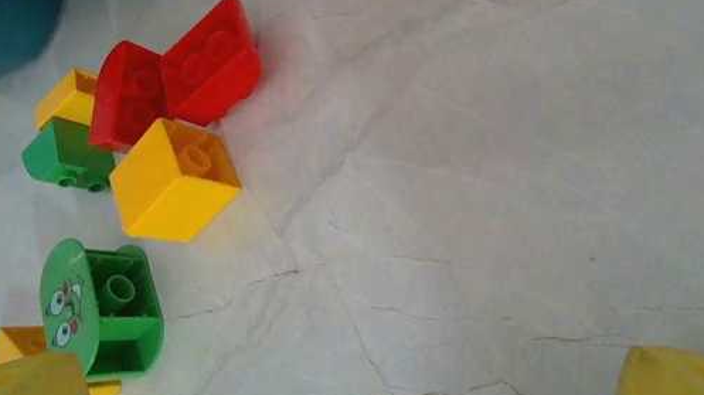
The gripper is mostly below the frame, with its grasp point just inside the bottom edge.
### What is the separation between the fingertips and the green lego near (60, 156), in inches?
8.9 inches.

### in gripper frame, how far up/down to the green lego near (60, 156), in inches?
Down: 1.6 inches.

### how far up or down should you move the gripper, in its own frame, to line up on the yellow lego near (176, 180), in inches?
Down: 0.9 inches.

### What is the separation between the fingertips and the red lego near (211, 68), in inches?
6.2 inches.

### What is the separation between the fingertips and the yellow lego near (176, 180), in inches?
5.3 inches.

